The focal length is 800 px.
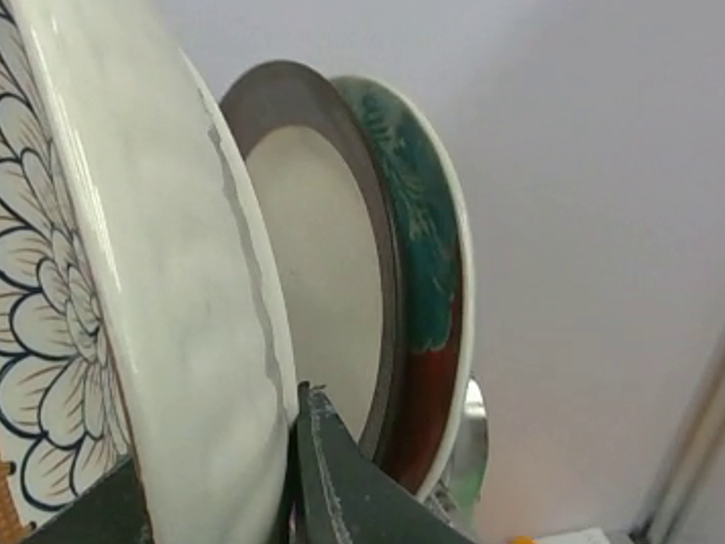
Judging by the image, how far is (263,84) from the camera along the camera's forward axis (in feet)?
1.15

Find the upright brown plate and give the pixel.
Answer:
(60, 312)

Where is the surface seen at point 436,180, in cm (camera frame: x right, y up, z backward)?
(2.7, 3.4, -30.4)

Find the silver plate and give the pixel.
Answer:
[324, 261]

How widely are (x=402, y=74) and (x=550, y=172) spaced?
0.14 metres

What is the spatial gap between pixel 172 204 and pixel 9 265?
0.499 ft

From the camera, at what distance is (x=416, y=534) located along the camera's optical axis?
0.262 feet

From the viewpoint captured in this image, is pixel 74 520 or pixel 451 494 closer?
pixel 74 520

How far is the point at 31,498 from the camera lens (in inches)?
8.58

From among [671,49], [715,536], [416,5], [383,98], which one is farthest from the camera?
[715,536]

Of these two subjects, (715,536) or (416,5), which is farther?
(715,536)

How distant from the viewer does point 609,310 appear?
65.2 centimetres

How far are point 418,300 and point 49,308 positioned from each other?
0.14m

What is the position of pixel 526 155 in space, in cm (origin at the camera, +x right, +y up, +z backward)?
(10.5, 7.6, -54.1)

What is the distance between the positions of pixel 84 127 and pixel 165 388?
0.03 m

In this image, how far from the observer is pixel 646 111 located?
555mm

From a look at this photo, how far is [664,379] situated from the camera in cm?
72.3

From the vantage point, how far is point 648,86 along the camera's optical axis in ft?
1.78

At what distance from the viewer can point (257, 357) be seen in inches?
4.41
